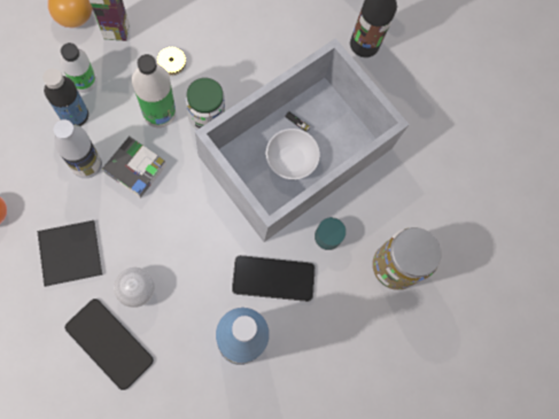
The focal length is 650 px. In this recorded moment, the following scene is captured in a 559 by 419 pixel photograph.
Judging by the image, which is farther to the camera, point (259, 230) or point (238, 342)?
point (259, 230)

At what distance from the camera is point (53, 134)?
3.833ft

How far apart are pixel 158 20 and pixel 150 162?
302 mm

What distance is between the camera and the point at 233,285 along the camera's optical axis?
111.7 cm

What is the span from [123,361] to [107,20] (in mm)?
598

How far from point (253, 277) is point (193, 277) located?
0.338ft

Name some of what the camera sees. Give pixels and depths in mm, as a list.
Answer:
- tile (69, 253): 1109 mm
- gear (172, 56): 1207 mm
- bottle (377, 15): 1115 mm

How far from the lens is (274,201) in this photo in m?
1.165

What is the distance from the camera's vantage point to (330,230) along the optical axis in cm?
111.6

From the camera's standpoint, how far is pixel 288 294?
1.120 meters

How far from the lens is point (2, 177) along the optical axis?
114.2 centimetres

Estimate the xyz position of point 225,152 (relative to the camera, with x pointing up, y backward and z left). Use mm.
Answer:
(105, -1182, 99)

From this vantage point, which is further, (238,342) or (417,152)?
(417,152)

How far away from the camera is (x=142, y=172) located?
3.721ft

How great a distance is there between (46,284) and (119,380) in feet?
0.671

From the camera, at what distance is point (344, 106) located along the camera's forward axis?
4.011 ft

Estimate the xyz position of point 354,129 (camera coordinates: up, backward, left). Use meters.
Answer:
(0.150, -1.212, -0.140)
